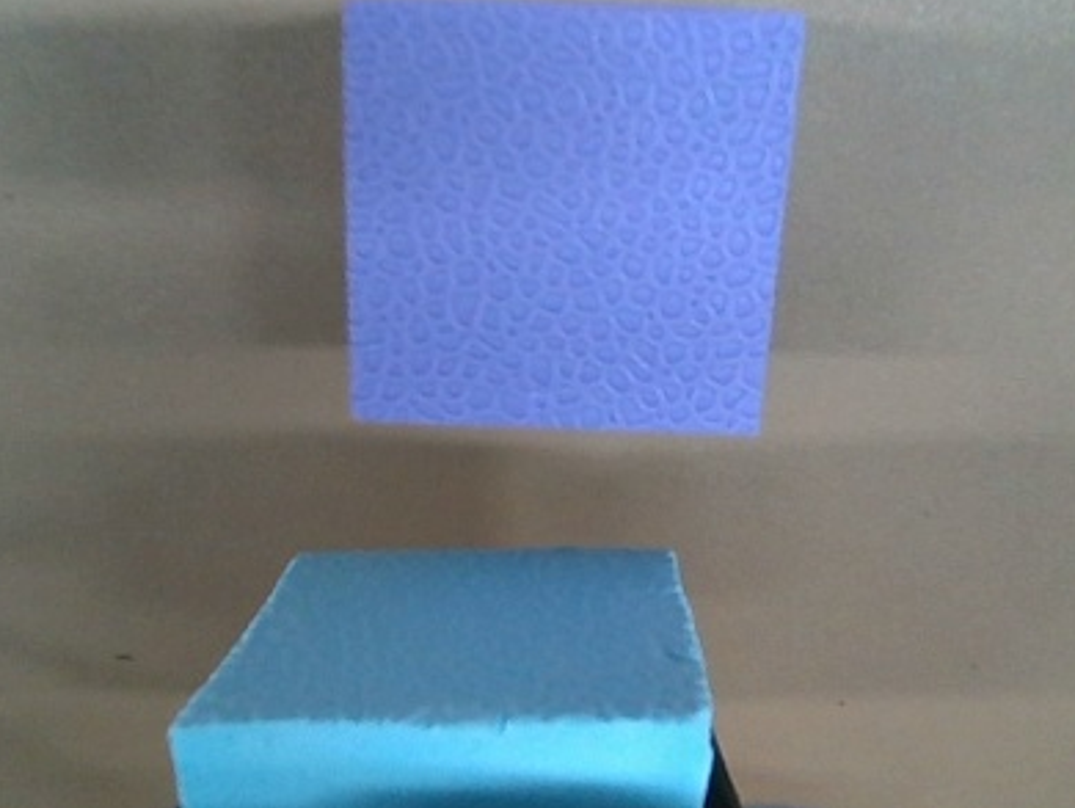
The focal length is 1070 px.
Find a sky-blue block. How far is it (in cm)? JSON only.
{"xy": [445, 756], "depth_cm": 11.0}
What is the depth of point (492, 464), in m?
0.221
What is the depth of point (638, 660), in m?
0.125
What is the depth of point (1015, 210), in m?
0.201
